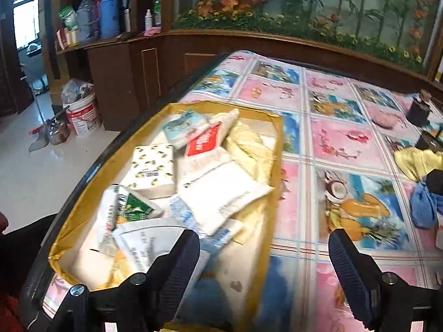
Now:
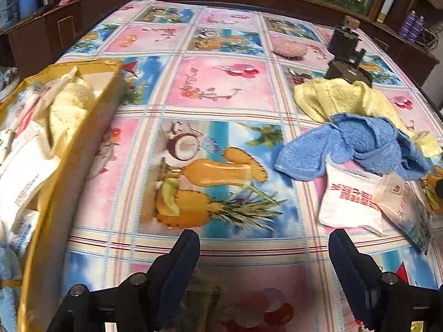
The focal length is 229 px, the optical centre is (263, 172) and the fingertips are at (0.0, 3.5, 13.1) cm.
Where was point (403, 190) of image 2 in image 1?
out of view
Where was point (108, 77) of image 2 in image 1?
[269, 126]
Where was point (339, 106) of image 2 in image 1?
[427, 169]
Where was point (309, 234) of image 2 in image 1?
[415, 249]
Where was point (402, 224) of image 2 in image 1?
out of view
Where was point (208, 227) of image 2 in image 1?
[362, 241]
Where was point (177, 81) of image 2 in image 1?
[315, 138]
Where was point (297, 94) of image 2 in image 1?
[398, 159]
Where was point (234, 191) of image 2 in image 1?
[373, 221]
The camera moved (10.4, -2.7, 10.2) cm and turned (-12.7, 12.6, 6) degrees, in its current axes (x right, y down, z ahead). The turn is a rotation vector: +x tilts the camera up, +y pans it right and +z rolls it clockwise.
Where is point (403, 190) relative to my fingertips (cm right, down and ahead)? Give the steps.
Match in image 1: out of view, so can't triangulate
Depth by eye ≈ 21.4 cm
Right of the camera ≈ 15.2 cm
Down from the camera ≈ 1.9 cm
From the fingertips = (right, down, depth) - fingertips = (15.2, 1.9, 21.4) - (0.0, 3.5, 13.1) = (15.2, -1.6, 8.3) cm
Is that point where the fingertips would close? no
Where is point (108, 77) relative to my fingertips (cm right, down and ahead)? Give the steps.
Match in image 1: (269, 126)
Lens distortion: too large to triangulate
Depth by eye ≈ 20.6 cm
Right of the camera ≈ -18.3 cm
Down from the camera ≈ -11.2 cm
From the fingertips = (right, down, depth) - fingertips = (-18.3, -11.2, 20.6) - (0.0, 3.5, 13.1) = (-18.3, -14.7, 7.5) cm
Is that point where the fingertips would close? no
